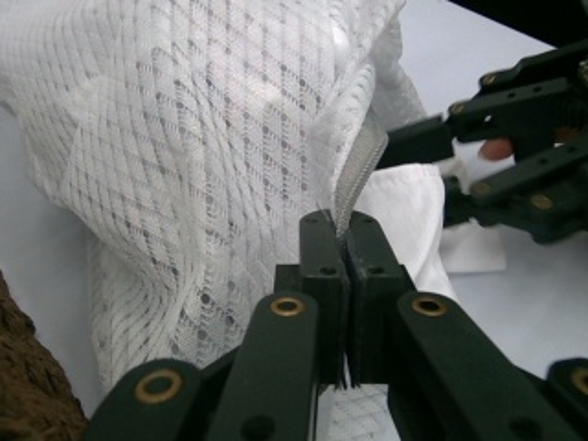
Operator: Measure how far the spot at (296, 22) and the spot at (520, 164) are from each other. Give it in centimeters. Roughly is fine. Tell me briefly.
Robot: roughly 10 centimetres
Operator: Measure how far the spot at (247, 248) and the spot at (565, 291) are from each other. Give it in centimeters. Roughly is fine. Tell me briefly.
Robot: roughly 17 centimetres
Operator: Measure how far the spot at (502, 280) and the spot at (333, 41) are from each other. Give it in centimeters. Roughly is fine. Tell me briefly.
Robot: roughly 14 centimetres
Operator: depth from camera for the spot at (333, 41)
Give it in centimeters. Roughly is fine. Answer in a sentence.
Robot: It's 13 centimetres away.
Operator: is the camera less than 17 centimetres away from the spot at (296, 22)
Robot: Yep.
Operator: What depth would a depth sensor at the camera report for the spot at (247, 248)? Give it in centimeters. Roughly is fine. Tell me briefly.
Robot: 11 centimetres, roughly.
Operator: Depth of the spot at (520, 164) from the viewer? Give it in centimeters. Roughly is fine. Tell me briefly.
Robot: Roughly 15 centimetres.
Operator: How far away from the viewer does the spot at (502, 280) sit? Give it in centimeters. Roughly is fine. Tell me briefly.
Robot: Roughly 19 centimetres.
